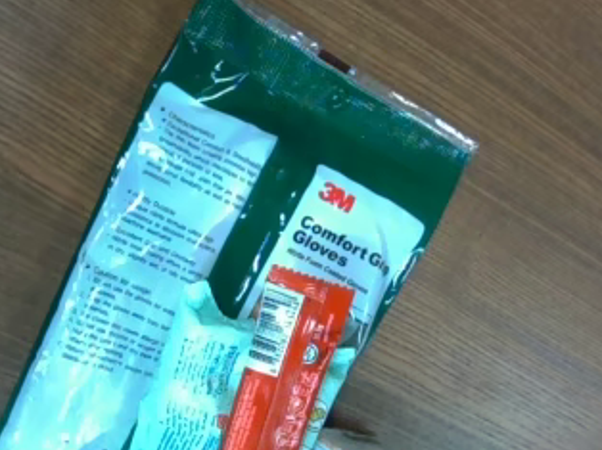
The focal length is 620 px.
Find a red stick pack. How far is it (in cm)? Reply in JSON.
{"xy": [305, 303], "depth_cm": 23.0}
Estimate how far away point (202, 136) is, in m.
0.246
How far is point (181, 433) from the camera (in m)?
0.237
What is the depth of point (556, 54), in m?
0.300
